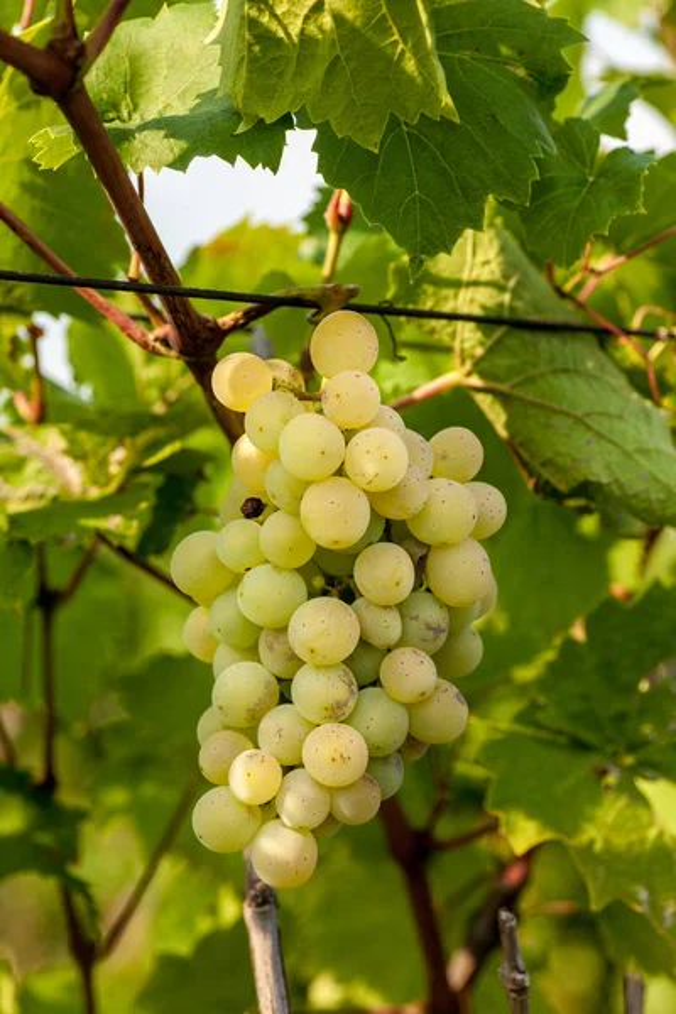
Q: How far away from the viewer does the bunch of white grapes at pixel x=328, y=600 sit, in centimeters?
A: about 42.8 centimeters
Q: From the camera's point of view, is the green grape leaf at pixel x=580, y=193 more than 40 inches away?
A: no
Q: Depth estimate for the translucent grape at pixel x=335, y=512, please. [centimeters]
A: about 42.0 centimeters
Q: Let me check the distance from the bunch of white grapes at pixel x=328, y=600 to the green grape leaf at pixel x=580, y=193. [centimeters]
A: about 16.3 centimeters
